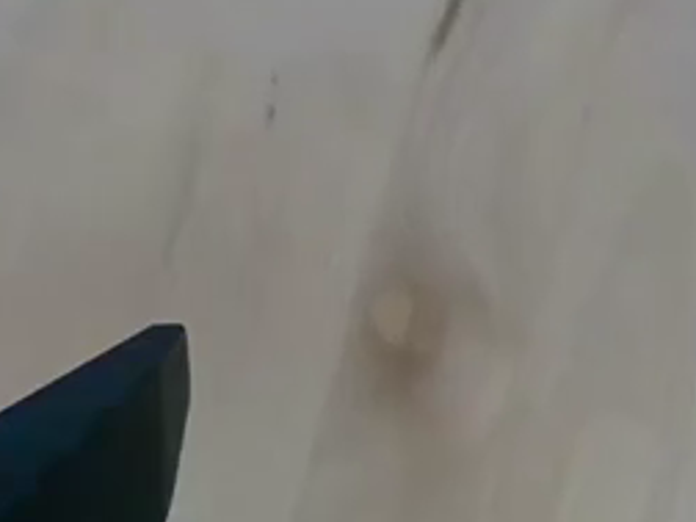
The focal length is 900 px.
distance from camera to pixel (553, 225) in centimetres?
About 23.5 cm
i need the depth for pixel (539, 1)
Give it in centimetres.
About 22.9 cm
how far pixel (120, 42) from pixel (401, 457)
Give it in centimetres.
About 12.6 cm
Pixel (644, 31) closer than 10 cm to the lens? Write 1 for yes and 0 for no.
0
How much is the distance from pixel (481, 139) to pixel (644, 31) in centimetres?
About 5.4 cm
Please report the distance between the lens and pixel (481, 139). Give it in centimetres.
About 23.0 cm
